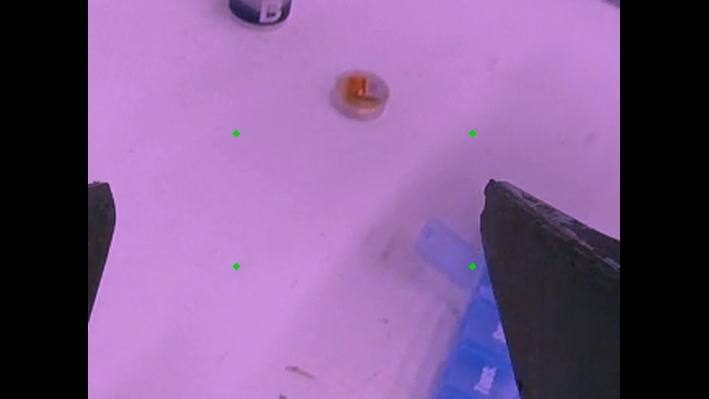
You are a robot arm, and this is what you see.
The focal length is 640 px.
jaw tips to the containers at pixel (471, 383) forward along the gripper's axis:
1.9cm.
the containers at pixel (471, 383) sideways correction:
8.7cm right.
